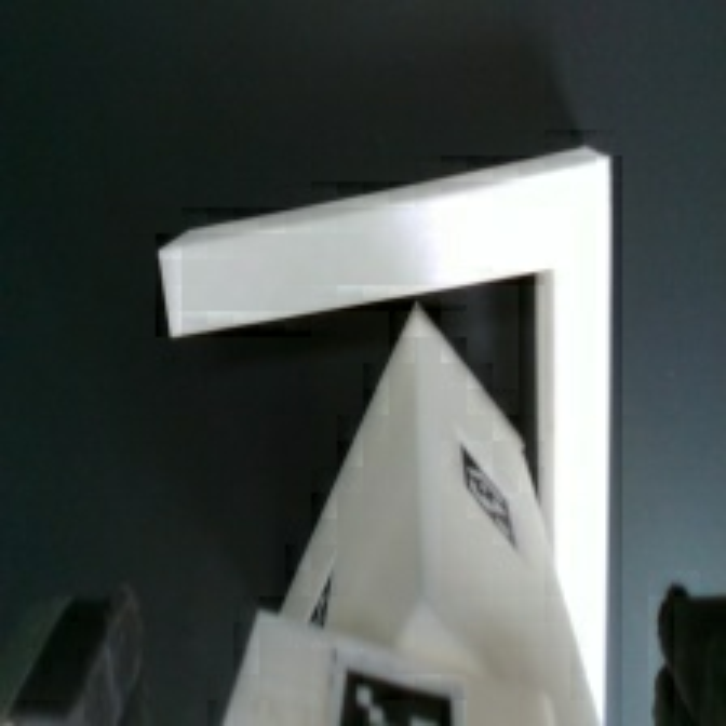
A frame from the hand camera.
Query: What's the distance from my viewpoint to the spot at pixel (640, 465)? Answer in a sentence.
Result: The z-distance from the camera to the spot at pixel (640, 465) is 229 mm.
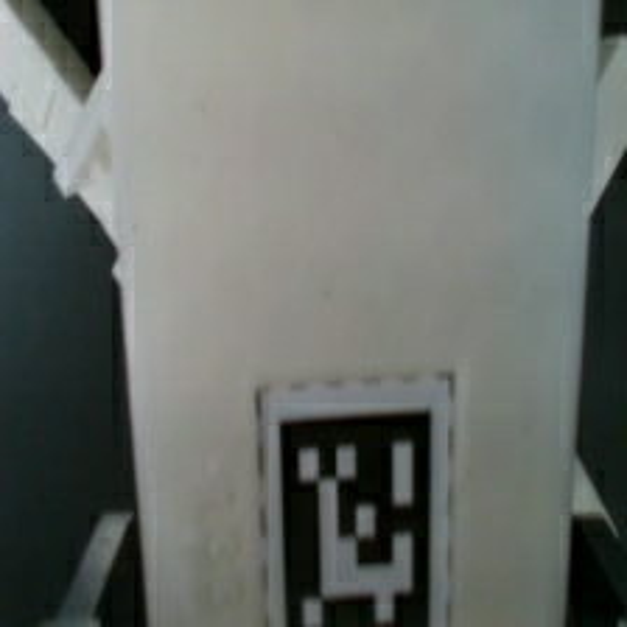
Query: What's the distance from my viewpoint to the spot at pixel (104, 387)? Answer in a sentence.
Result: The z-distance from the camera to the spot at pixel (104, 387) is 246 mm.
